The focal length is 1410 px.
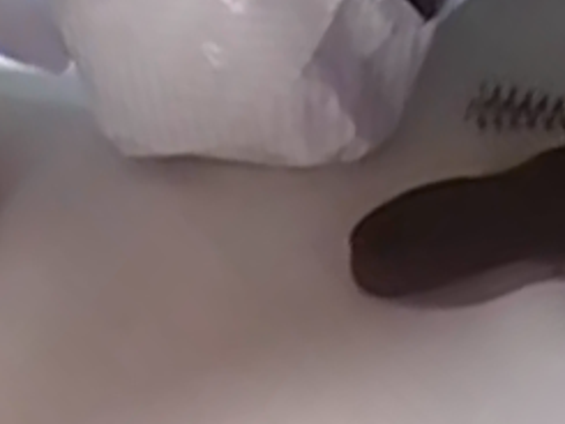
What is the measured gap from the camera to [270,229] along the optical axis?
0.54 m

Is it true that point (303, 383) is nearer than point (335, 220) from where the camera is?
Yes

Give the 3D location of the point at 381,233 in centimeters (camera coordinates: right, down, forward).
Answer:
(3.5, 0.8, 49.9)

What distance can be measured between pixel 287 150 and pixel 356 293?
0.07 m

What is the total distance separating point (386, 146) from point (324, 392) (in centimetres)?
12.2

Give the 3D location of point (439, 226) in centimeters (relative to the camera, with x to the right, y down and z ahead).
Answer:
(5.5, 0.5, 49.9)

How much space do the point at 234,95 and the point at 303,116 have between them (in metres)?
0.03

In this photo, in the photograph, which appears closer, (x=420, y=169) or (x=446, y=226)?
(x=446, y=226)

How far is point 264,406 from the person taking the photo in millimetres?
472

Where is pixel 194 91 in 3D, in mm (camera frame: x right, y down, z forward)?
(-33, -46, 532)

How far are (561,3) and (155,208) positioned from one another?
20.6 centimetres

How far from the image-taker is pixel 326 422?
0.46 metres

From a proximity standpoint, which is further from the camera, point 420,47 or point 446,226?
point 420,47

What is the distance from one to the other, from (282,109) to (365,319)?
0.285ft

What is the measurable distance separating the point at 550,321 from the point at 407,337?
4.8 centimetres

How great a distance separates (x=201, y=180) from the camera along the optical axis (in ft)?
1.80

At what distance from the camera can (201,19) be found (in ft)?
1.68

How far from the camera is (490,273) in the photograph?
1.635 ft

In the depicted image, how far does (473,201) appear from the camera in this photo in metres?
0.50

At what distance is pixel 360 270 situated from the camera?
1.641 ft

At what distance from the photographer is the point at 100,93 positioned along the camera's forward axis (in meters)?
0.55
